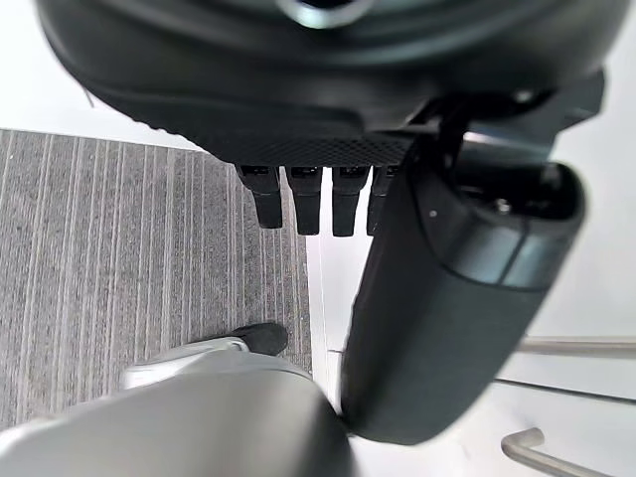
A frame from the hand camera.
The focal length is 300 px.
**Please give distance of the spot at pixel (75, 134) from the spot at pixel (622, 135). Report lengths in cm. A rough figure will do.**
Around 74 cm.

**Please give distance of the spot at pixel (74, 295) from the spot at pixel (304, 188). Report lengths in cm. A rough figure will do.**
Around 58 cm.

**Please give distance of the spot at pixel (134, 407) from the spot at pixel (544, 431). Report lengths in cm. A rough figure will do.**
Around 21 cm.

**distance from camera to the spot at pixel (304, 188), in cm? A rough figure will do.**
Around 13 cm.

